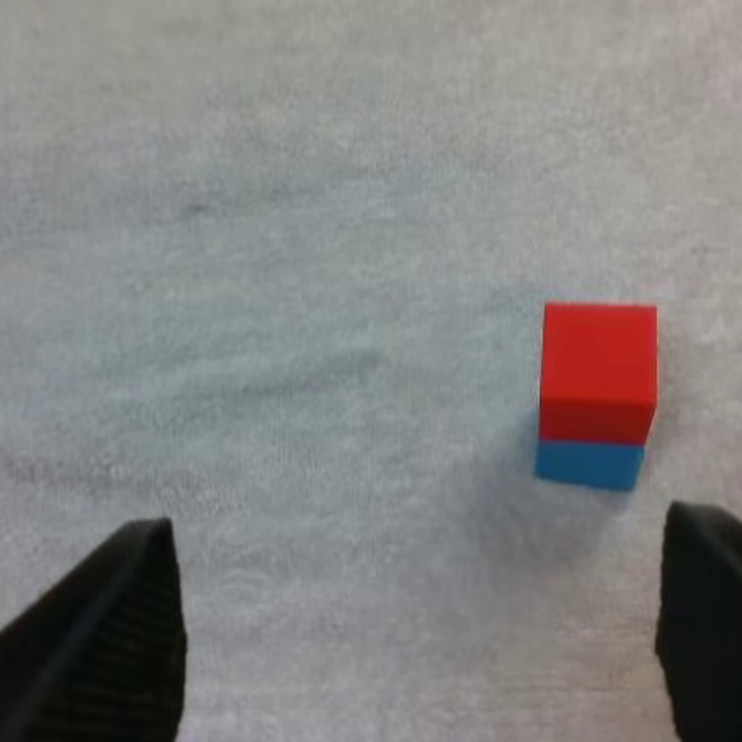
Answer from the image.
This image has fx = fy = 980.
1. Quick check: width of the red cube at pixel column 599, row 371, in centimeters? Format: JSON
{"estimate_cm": 3.8}
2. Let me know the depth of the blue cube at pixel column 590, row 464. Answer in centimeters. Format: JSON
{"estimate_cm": 38.2}
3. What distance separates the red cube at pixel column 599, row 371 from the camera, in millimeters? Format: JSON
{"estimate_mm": 339}
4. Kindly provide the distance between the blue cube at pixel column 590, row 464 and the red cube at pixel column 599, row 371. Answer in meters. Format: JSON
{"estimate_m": 0.057}
